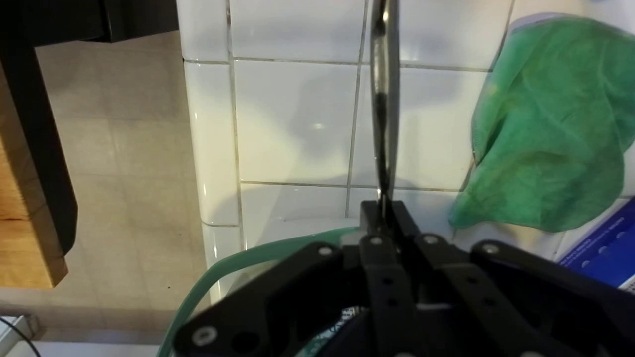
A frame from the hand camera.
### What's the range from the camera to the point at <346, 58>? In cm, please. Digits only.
29.4

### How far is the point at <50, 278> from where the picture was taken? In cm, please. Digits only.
43.6

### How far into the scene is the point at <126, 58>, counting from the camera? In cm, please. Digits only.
119.4

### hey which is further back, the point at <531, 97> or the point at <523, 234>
point at <523, 234>

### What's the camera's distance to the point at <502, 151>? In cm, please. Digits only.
31.1

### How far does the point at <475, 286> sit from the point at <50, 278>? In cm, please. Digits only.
50.6

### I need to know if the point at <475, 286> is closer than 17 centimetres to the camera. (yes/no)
Yes.

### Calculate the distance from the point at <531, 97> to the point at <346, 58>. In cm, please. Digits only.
15.3

